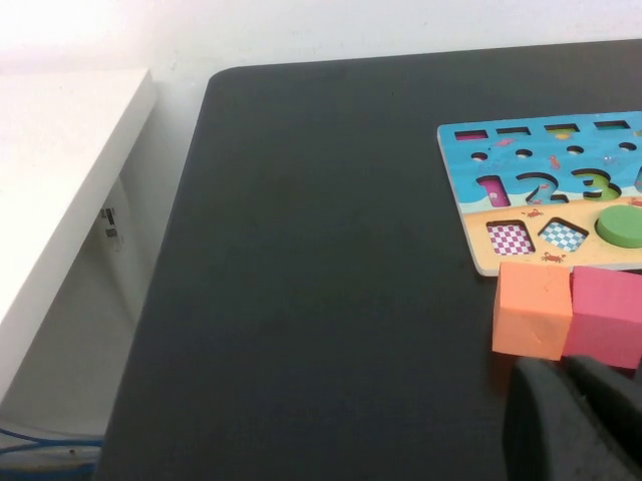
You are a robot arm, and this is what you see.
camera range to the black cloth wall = not in view
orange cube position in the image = <531, 310>
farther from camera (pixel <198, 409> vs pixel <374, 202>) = pixel <374, 202>
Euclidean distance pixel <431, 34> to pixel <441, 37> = 1.1 centimeters
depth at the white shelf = 47.1 centimeters
